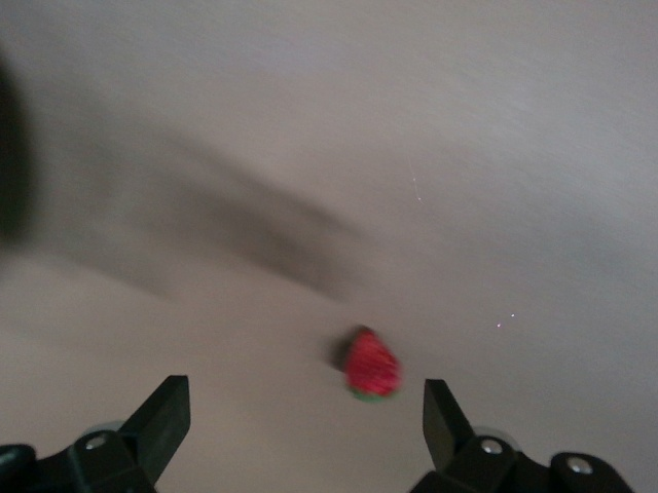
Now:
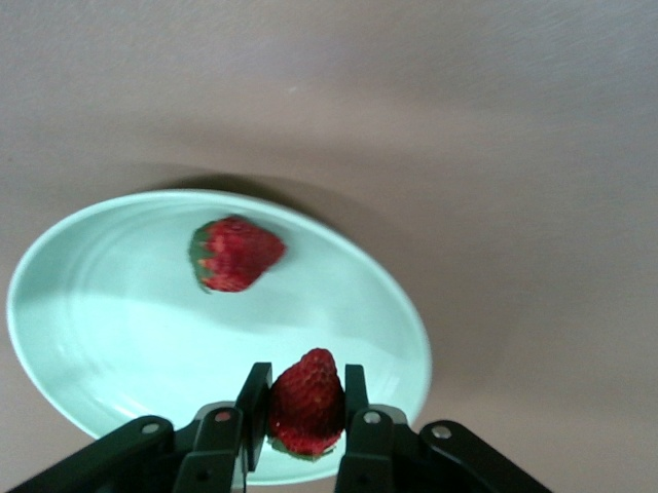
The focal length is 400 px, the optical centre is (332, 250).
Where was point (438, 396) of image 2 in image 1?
[37, 263]
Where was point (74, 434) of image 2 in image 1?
out of view
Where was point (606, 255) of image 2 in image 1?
[190, 112]
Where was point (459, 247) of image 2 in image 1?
[37, 49]
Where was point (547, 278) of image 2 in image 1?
[136, 125]
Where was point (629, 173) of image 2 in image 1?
[199, 14]
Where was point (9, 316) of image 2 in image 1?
out of view
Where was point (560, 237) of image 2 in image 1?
[143, 74]
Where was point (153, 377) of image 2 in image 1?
out of view
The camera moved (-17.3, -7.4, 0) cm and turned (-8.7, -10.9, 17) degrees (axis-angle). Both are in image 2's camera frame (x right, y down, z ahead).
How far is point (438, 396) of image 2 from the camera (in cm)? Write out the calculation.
Same point in image 1: (37, 263)
Lens distortion: small
Corrected for the turn = (37, 263) rotated by (8.7, 10.9, -17) degrees = (148, 270)
Parallax in x = 148 − 438 = -290 px
Pixels from centre = 148 − 332 = -184 px
Depth = (focal length × move right − pixels from centre × move ahead) / parallax = (400 × (-17.3) − (-184) × 0) / (-290) = (-6920 − 0) / (-290) = -6920 / (-290) = 23.9 cm
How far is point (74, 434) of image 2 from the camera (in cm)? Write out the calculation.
Same point in image 1: out of view, so can't triangulate
Depth ≈ 27.5 cm
